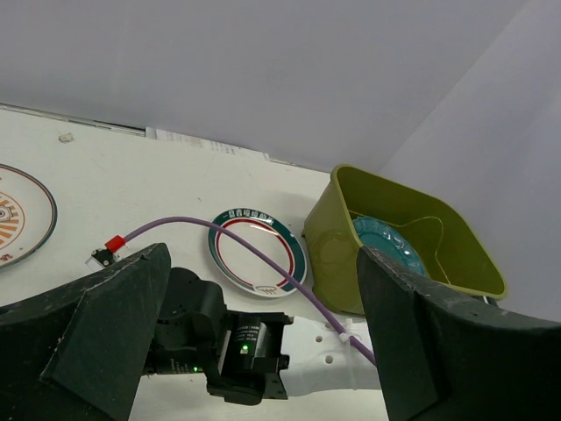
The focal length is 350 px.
which one is more distant point (x=151, y=347) or point (x=176, y=153)
Answer:
Point (x=176, y=153)
Check whether point (x=41, y=239) lies at a greater depth than point (x=342, y=224). (yes/no)
Answer:
No
Is point (x=40, y=378) farther from the camera than point (x=328, y=171), or is it the other way around?
Answer:
Point (x=328, y=171)
how far is it point (x=328, y=171) to point (x=41, y=239)
Report lengths in millimeters.
Answer:
789 mm
Report the depth value at point (x=89, y=278). Report lengths in millimeters.
Answer:
102 mm
